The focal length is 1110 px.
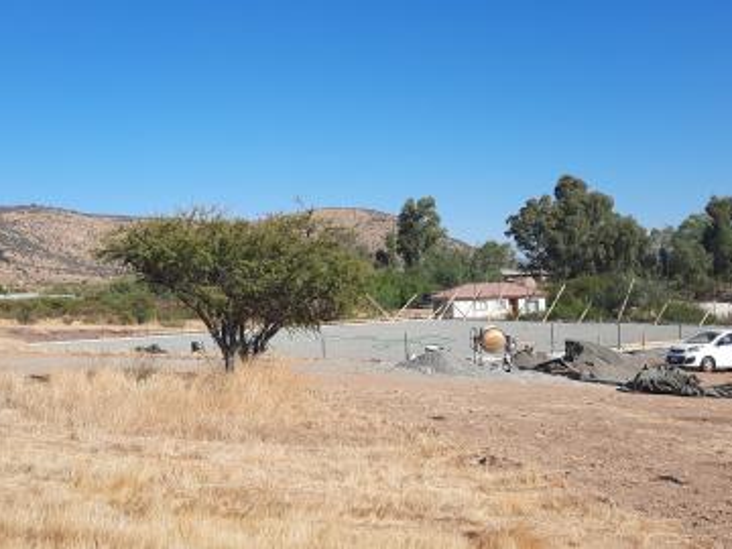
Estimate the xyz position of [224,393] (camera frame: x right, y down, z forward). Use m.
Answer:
(-3.01, 2.54, 23.62)

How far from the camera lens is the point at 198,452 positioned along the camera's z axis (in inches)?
668

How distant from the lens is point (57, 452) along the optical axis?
50.6 feet

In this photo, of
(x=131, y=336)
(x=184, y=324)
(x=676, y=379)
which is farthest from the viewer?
(x=184, y=324)

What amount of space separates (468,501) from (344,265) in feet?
52.6

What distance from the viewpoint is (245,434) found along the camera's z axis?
2011cm

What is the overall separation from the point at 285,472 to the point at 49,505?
527 centimetres

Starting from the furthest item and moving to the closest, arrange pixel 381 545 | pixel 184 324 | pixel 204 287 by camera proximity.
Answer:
pixel 184 324
pixel 204 287
pixel 381 545

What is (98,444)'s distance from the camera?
1717cm

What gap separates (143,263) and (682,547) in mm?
19344

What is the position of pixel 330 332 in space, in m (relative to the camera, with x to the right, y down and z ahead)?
(-2.14, 3.47, 66.66)

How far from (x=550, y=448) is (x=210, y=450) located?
6.10 meters

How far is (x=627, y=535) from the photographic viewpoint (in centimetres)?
1218

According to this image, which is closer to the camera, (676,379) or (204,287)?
(204,287)

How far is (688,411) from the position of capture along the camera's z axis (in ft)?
90.4

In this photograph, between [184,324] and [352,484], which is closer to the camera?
[352,484]

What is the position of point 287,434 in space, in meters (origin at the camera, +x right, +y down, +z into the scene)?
(-1.45, 2.95, 20.50)

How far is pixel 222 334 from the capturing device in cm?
2925

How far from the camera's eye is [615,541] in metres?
11.8

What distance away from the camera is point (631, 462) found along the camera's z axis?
1795 centimetres

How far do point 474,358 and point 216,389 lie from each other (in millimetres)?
21898

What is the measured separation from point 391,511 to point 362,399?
15.3m

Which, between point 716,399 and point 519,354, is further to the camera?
point 519,354
